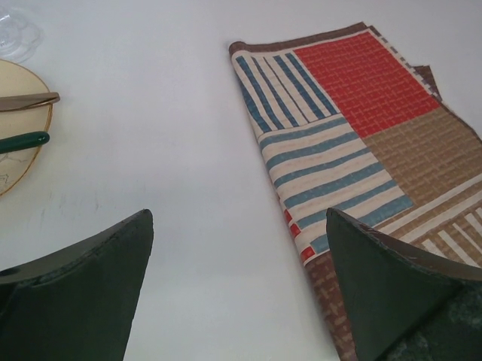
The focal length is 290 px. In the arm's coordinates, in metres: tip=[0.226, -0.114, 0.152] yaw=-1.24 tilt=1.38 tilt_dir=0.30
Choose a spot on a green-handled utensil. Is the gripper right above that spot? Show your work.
Green-handled utensil: pixel (22, 140)
Going straight down, the gripper lands at: (220, 273)
Error right in the image ~ -0.190 m
Error up in the image ~ 0.110 m
Image right, in the arm's axes = (cos(yaw), sin(yaw)) = (cos(-1.24), sin(-1.24)) = (0.325, -0.946)
Image up, in the arm's axes = (-sin(yaw), cos(yaw)) = (0.946, 0.325)
Move = error right * image right + error up * image up = -0.190 * (0.325, -0.946) + 0.110 * (0.946, 0.325) = (0.042, 0.215) m
Goal = tip + move = (0.226, -0.114) + (0.042, 0.215) = (0.268, 0.101) m
Length of the move = sqrt(0.042**2 + 0.215**2) = 0.219 m
Lined up (within 0.02 m)? 0.219 >= 0.02, so no
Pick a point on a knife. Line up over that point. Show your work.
Knife: pixel (26, 100)
Going straight down, the gripper lands at: (220, 273)
Error right in the image ~ -0.208 m
Error up in the image ~ 0.166 m
Image right, in the arm's axes = (cos(yaw), sin(yaw)) = (cos(-1.24), sin(-1.24)) = (0.325, -0.946)
Image up, in the arm's axes = (-sin(yaw), cos(yaw)) = (0.946, 0.325)
Move = error right * image right + error up * image up = -0.208 * (0.325, -0.946) + 0.166 * (0.946, 0.325) = (0.089, 0.251) m
Goal = tip + move = (0.226, -0.114) + (0.089, 0.251) = (0.315, 0.137) m
Length of the move = sqrt(0.089**2 + 0.251**2) = 0.266 m
Already lined up (within 0.02 m)? 0.266 >= 0.02, so no
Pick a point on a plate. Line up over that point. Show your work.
Plate: pixel (15, 161)
Going straight down, the gripper lands at: (220, 273)
Error right in the image ~ -0.202 m
Error up in the image ~ 0.098 m
Image right, in the arm's axes = (cos(yaw), sin(yaw)) = (cos(-1.24), sin(-1.24)) = (0.325, -0.946)
Image up, in the arm's axes = (-sin(yaw), cos(yaw)) = (0.946, 0.325)
Move = error right * image right + error up * image up = -0.202 * (0.325, -0.946) + 0.098 * (0.946, 0.325) = (0.027, 0.223) m
Goal = tip + move = (0.226, -0.114) + (0.027, 0.223) = (0.253, 0.109) m
Length of the move = sqrt(0.027**2 + 0.223**2) = 0.225 m
Already lined up (within 0.02 m)? 0.225 >= 0.02, so no
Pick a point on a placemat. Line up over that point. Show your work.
Placemat: pixel (361, 128)
Going straight down, the gripper lands at: (220, 273)
Error right in the image ~ 0.181 m
Error up in the image ~ 0.187 m
Image right, in the arm's axes = (cos(yaw), sin(yaw)) = (cos(-1.24), sin(-1.24)) = (0.325, -0.946)
Image up, in the arm's axes = (-sin(yaw), cos(yaw)) = (0.946, 0.325)
Move = error right * image right + error up * image up = 0.181 * (0.325, -0.946) + 0.187 * (0.946, 0.325) = (0.236, -0.110) m
Goal = tip + move = (0.226, -0.114) + (0.236, -0.110) = (0.462, -0.224) m
Length of the move = sqrt(0.236**2 + (-0.110)**2) = 0.260 m
Already lined up (within 0.02 m)? 0.260 >= 0.02, so no
